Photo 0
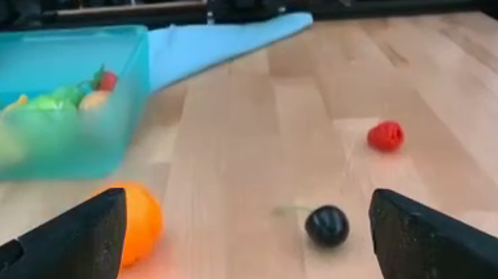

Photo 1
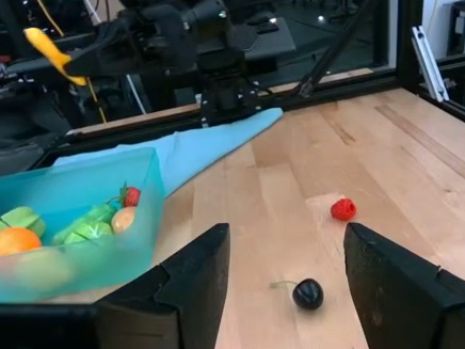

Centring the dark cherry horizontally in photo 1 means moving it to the left.
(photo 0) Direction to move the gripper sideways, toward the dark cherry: right.
